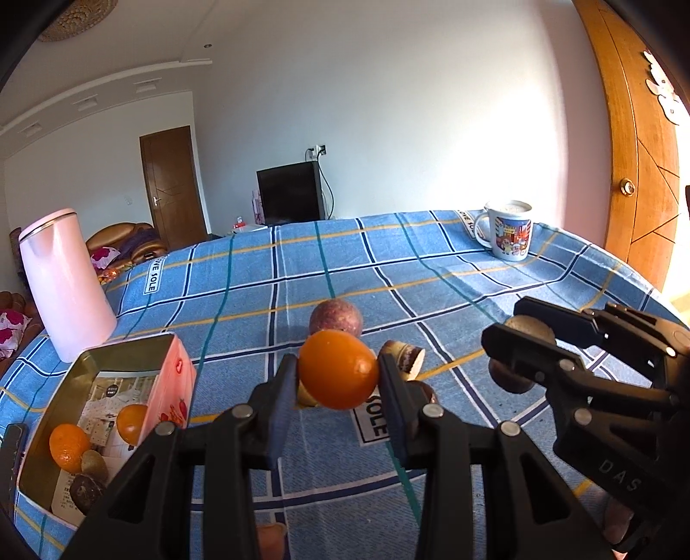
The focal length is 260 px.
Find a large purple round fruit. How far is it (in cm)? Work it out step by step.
Position in the image: (334, 313)
Opposite edges: (311, 315), (362, 318)
Size in the image = sqrt((362 - 311)^2 + (318 - 315)^2) = 51 px
Real size ≈ 4.6 cm
Distance = focal length * real size / size in the image = 260 * 4.6 / 51 = 23.5 cm
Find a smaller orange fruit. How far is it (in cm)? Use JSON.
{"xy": [130, 418], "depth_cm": 13.5}
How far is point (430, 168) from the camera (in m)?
1.159
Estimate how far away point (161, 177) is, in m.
3.173
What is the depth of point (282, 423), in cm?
8.1
